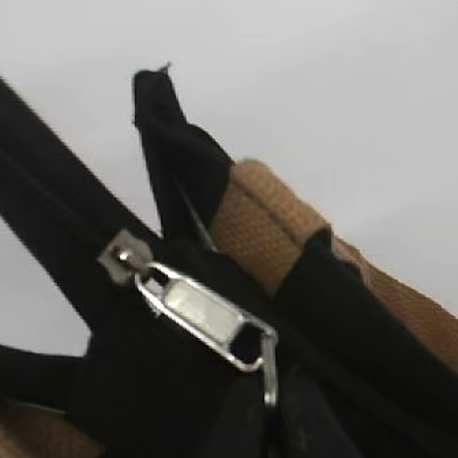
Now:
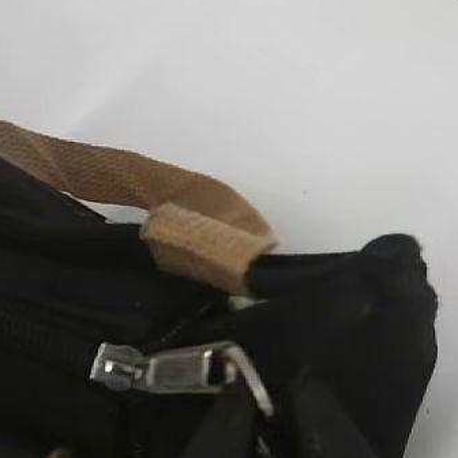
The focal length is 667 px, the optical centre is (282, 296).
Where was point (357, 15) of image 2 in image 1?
out of view
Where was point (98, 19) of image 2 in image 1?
[349, 136]
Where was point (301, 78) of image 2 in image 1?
out of view
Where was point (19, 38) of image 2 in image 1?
[269, 131]
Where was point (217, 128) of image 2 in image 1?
[443, 276]
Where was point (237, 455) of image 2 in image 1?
on the gripper
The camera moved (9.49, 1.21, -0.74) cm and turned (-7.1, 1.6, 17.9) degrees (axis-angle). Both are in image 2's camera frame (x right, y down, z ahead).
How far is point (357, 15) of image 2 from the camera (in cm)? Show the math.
Match in image 1: out of view, so can't triangulate
Depth ≈ 36.4 cm
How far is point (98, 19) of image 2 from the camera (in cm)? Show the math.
Match in image 1: (349, 136)
Lens distortion: small
With the camera's turn undone = (349, 136) rotated by (7.1, -1.6, -17.9) degrees = (265, 36)
Disparity in x = 265 − 98 = 167 px
Pixels from centre = 265 − 282 = -17 px
Depth = (focal length × move right − pixels from centre × move ahead) / disparity = (667 × 9.49 − (-17) × (-0.74)) / 167 = (6329.83 − 12.58) / 167 = 6317.25 / 167 = 37.8 cm
